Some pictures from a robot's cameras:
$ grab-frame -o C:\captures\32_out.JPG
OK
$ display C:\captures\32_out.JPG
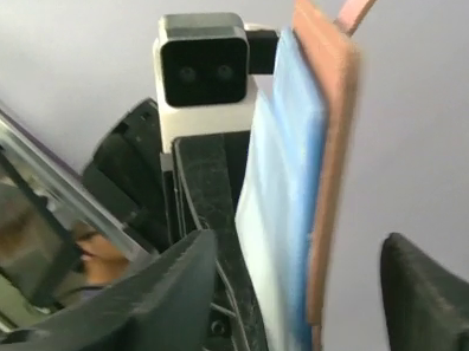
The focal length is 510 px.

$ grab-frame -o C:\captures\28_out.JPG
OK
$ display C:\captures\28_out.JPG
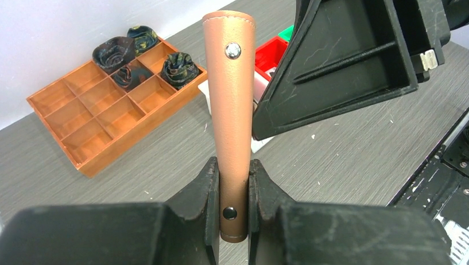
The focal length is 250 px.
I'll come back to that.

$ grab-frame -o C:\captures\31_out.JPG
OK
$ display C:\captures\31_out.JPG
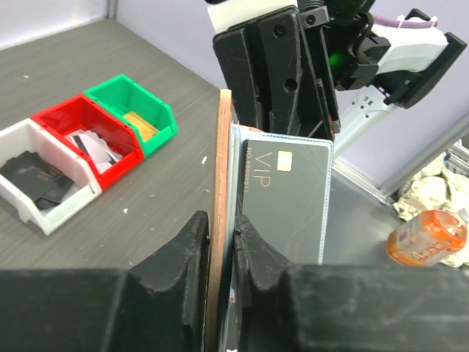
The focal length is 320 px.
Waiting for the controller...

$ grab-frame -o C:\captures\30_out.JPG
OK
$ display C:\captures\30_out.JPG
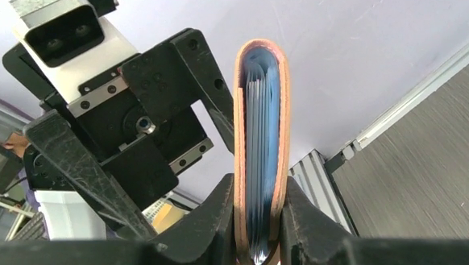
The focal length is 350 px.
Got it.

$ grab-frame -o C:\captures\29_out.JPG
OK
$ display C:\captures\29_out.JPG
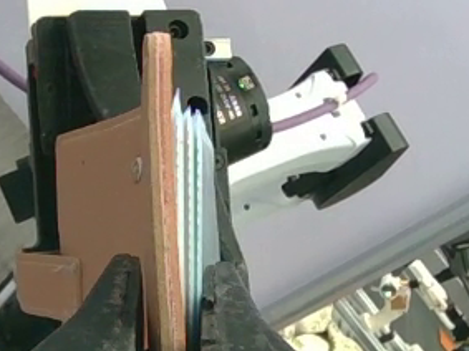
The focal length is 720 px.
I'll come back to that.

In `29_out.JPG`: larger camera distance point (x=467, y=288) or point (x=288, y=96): point (x=467, y=288)
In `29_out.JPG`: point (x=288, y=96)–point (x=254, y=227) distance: 480 millimeters
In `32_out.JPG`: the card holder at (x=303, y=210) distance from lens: 106 millimeters
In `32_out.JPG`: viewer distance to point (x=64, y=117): 707 millimeters
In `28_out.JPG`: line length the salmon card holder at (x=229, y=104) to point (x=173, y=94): 482 millimeters
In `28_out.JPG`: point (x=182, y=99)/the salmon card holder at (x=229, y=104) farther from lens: point (x=182, y=99)
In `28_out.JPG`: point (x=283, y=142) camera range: 538 millimeters
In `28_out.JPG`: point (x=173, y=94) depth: 562 millimeters
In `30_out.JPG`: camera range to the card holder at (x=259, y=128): 126 millimeters
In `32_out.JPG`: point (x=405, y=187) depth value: 633 millimeters
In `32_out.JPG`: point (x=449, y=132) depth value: 595 millimeters
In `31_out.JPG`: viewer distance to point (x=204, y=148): 787 millimeters
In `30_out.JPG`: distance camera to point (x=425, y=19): 638 millimeters
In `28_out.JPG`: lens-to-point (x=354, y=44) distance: 124 millimeters
